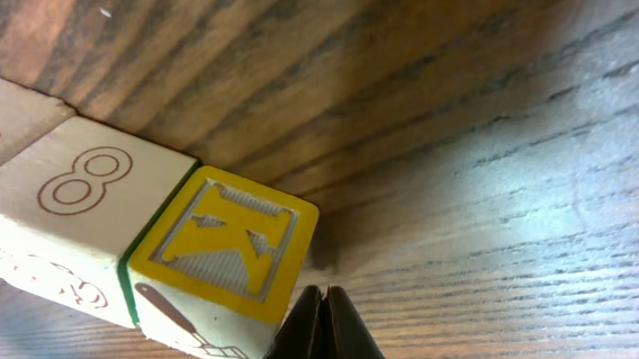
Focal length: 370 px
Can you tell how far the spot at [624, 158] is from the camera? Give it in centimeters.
6.0 centimeters
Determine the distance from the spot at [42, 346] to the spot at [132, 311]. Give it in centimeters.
23.2 centimeters
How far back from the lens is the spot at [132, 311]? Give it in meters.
0.079 meters
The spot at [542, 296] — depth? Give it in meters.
0.088 meters
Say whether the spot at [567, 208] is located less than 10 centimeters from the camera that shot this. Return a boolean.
true
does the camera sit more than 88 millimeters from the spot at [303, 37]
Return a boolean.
false
